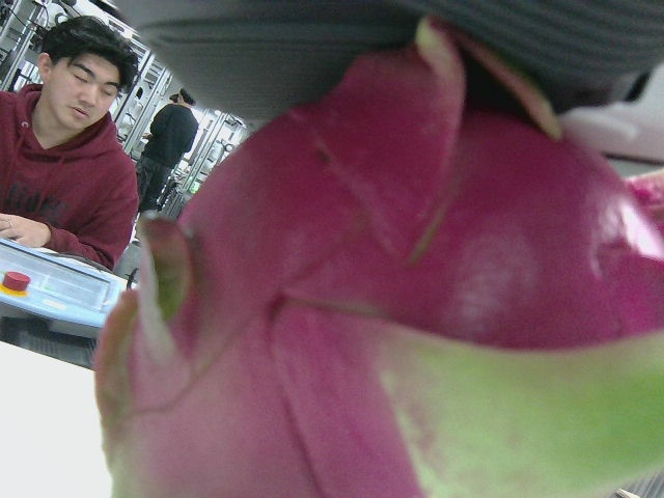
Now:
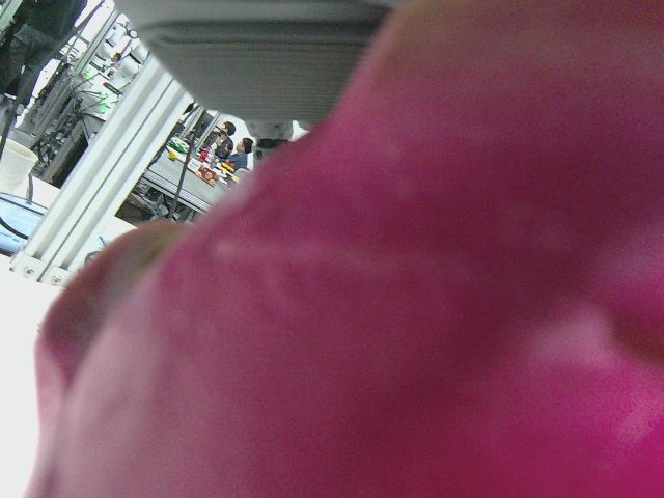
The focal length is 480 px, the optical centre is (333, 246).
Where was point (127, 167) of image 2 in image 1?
hidden
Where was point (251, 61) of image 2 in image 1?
moved
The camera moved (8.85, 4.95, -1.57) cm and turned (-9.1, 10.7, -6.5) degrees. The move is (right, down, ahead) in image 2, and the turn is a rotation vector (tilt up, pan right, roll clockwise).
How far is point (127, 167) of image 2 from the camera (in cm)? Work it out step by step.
Match in image 1: hidden, so can't triangulate
Estimated depth ≈ 56.3 cm
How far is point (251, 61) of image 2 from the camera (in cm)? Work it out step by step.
Match in image 1: it moved, so can't triangulate
Estimated depth ≈ 8.2 cm
